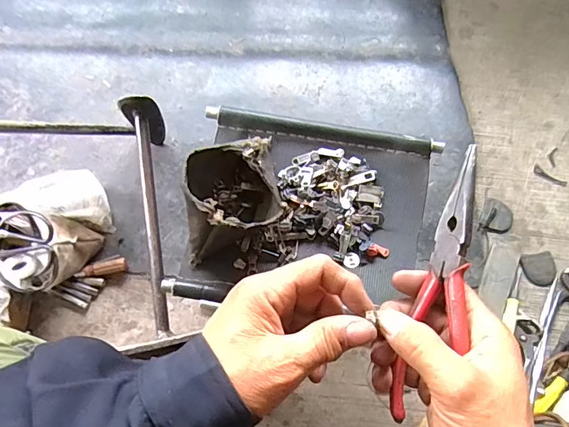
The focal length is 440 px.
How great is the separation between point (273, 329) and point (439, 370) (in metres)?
0.096

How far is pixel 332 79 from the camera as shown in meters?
0.798

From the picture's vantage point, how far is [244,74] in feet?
2.646

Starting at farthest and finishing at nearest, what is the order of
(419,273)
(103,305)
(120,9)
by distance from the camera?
(120,9) → (103,305) → (419,273)

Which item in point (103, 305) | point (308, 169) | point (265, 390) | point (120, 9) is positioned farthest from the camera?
point (120, 9)

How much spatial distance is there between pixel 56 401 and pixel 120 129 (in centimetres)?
53.1

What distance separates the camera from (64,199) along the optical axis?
66.2 centimetres

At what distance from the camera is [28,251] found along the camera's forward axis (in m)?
0.645

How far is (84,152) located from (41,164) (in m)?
0.074

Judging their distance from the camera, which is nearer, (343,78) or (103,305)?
(103,305)

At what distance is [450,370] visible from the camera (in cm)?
23.2

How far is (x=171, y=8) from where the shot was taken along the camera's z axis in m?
0.846

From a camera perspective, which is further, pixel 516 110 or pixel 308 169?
pixel 516 110

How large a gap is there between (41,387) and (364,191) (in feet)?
1.236

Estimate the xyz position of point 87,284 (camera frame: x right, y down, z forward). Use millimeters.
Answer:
(-307, 111, 694)

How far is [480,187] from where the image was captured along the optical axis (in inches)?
29.17

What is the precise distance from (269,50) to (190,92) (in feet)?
0.554

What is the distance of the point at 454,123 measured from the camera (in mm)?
760

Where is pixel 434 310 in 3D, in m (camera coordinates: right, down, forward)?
(0.102, 0.066, 0.294)

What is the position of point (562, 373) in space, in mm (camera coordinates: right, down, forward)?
(413, 238, 634)

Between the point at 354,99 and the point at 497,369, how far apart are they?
24.37 inches

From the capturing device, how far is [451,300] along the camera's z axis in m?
0.271
